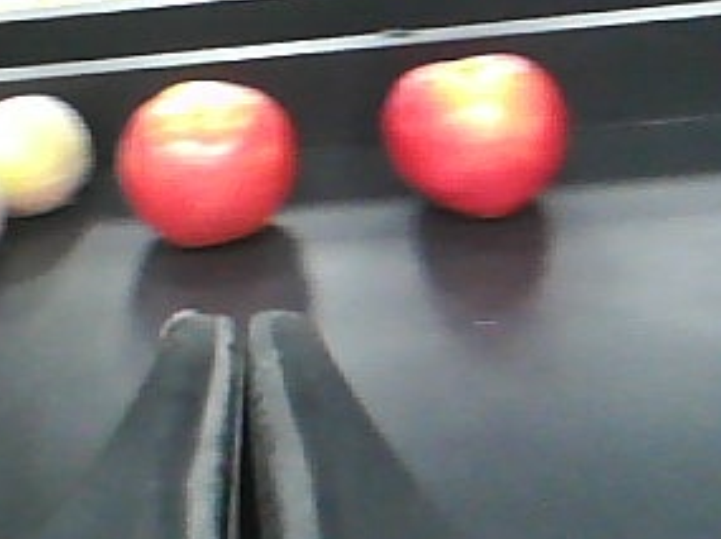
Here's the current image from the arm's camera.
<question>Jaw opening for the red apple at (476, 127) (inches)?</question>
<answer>4.0 in.</answer>
